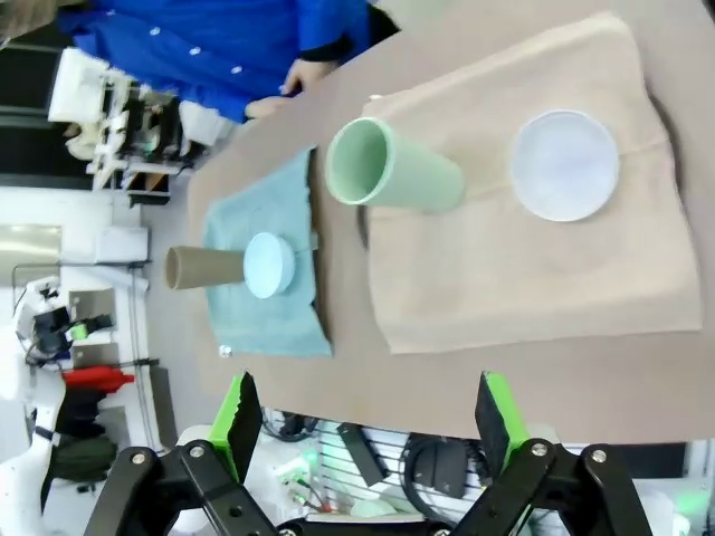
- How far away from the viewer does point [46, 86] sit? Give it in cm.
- 283.3 cm
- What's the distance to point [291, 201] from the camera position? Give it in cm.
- 71.7 cm
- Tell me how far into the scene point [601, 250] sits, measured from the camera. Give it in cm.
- 36.7 cm
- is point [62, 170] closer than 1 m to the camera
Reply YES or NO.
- NO
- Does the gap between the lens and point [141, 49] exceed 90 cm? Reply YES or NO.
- NO
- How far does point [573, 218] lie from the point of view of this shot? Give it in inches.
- 14.1 in
